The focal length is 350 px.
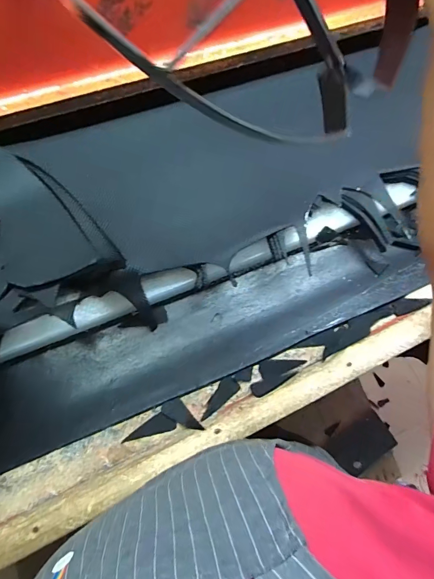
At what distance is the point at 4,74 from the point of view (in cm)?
46.3

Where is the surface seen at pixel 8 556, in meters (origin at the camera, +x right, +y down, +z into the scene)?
(-0.223, 0.285, 0.367)

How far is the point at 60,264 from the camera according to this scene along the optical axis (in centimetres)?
47.7

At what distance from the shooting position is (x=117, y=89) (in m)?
0.519

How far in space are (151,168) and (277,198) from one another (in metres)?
0.199

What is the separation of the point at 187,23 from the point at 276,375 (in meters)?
0.507

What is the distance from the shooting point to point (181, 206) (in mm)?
543

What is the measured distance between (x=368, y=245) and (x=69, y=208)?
0.481m

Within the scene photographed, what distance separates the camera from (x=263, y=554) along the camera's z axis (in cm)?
18.5

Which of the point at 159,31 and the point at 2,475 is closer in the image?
the point at 2,475

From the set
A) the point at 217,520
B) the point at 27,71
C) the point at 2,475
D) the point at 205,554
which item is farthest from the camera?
the point at 27,71

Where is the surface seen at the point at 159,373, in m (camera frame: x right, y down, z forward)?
(-0.081, 0.118, 0.493)

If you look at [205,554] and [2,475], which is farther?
[2,475]

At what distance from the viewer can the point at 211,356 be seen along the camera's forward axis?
505mm

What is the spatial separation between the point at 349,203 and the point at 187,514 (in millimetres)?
497

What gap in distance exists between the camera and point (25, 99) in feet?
1.574

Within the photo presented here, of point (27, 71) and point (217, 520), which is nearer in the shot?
point (217, 520)

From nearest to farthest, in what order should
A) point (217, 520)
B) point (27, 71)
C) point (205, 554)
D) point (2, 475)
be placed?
1. point (205, 554)
2. point (217, 520)
3. point (2, 475)
4. point (27, 71)

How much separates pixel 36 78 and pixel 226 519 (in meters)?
0.582

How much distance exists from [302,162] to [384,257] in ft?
0.690

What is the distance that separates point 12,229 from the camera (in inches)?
19.34

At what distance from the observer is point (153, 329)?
1.718ft

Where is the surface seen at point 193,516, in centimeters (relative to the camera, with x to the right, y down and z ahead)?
(-1.5, 15.2, 23.1)
